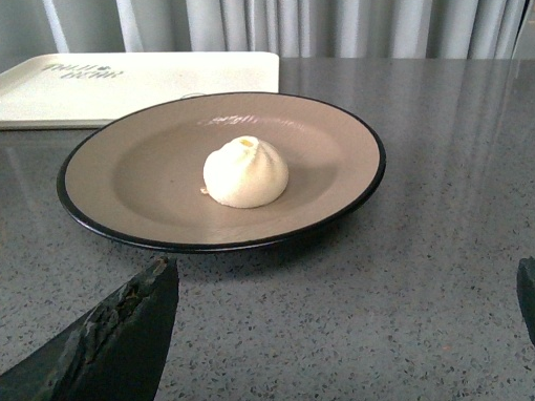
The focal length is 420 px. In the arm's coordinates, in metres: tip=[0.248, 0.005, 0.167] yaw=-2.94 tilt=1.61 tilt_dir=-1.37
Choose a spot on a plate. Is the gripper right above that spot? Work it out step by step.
Plate: pixel (130, 182)
Where the gripper would land: below the image
Error right in the image: about -0.137 m
Error up in the image: about 0.186 m
Image right, in the arm's axes = (cos(yaw), sin(yaw)) = (cos(-2.94), sin(-2.94)) = (-0.980, -0.200)
Image up, in the arm's axes = (-sin(yaw), cos(yaw)) = (0.200, -0.980)
Move = error right * image right + error up * image up = -0.137 * (-0.980, -0.200) + 0.186 * (0.200, -0.980) = (0.171, -0.155) m
Target = tip + move = (0.248, 0.005) + (0.171, -0.155) = (0.419, -0.150) m
Length of the move = sqrt(0.171^2 + (-0.155)^2) = 0.231 m
Lined up (within 0.02 m)? 0.231 >= 0.02, so no
